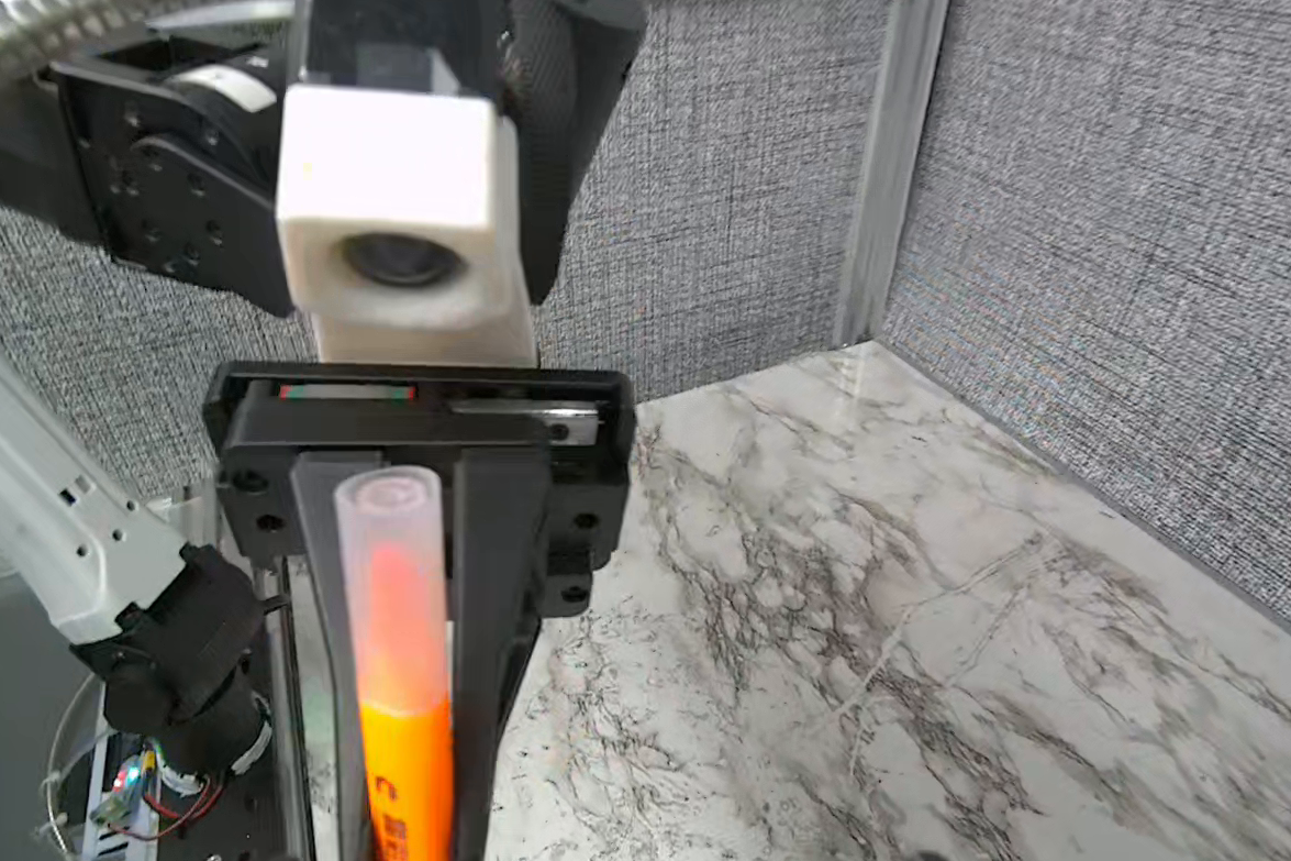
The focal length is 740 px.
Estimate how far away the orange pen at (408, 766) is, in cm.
11.8
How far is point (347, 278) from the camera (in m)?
0.116
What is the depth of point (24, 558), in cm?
36.8
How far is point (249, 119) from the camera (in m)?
0.216
